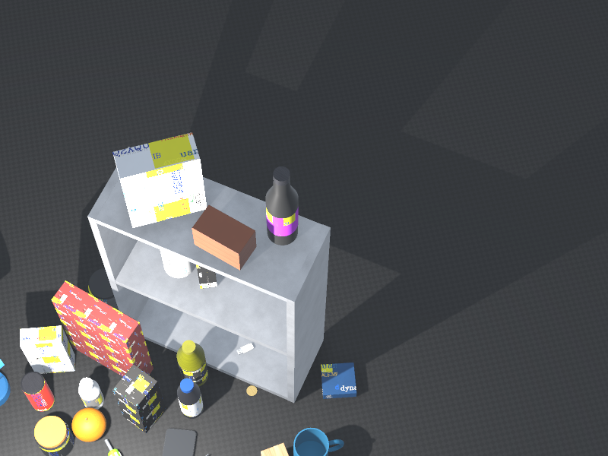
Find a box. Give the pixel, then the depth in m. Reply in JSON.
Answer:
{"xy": [224, 237], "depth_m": 2.280}

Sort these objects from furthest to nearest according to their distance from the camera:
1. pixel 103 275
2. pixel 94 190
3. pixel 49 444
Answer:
pixel 94 190 > pixel 103 275 > pixel 49 444

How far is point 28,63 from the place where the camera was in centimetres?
325.4

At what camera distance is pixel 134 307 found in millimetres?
2859

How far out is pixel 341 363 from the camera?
2861 millimetres

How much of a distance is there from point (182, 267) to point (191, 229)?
24.1cm

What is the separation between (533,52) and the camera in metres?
3.283

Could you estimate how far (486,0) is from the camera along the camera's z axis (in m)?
3.357

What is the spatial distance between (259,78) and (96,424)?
1.027m

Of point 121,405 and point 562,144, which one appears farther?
point 562,144

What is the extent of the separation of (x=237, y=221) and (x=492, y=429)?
90.4cm

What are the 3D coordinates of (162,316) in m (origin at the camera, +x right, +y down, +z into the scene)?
(-0.337, 0.211, 2.922)

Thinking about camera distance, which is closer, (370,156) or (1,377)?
(1,377)

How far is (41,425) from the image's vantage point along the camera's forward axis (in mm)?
2720

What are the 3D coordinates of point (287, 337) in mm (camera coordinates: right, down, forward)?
(-33, 222, 2487)

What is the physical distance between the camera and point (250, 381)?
2.852 m

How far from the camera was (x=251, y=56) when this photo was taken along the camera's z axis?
327.0 cm

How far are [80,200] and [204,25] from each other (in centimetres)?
60.6
